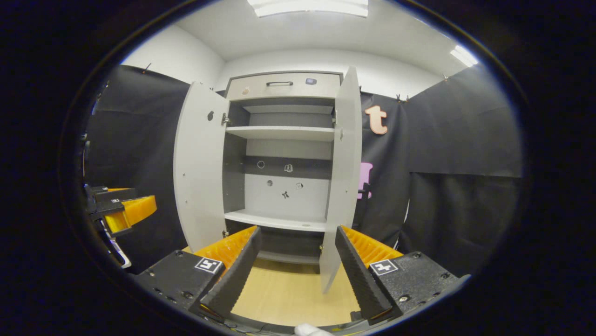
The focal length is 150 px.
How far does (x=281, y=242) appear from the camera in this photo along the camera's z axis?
78.8cm

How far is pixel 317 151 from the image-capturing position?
0.874 m

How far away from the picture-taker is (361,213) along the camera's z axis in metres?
1.084

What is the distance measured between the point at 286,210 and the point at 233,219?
378 mm

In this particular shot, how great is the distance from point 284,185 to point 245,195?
277 millimetres

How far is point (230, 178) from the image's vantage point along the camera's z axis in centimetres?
71.7

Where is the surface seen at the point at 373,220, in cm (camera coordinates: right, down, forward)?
(62.7, 47.0, 107.8)

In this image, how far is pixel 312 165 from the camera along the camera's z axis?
35.05 inches

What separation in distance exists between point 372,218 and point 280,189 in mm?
816

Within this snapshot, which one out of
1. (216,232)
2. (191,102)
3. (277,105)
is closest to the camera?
(191,102)

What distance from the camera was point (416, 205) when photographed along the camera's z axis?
0.918 metres

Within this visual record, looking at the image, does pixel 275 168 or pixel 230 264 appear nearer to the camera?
pixel 230 264

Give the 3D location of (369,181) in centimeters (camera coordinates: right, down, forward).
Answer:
(54.3, 8.9, 105.6)

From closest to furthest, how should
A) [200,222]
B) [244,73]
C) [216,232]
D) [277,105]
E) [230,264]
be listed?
1. [230,264]
2. [200,222]
3. [216,232]
4. [277,105]
5. [244,73]

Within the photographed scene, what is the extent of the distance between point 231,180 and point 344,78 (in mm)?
725

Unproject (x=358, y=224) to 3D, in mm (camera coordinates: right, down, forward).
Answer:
(493, 492, 1091)

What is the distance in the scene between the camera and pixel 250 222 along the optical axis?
24.39 inches

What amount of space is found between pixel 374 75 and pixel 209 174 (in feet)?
5.519

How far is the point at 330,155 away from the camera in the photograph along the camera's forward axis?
0.867m

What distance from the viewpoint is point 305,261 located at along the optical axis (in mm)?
628

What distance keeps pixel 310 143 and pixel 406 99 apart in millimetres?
1142

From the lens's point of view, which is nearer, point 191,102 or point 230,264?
point 230,264

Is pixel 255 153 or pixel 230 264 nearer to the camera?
pixel 230 264
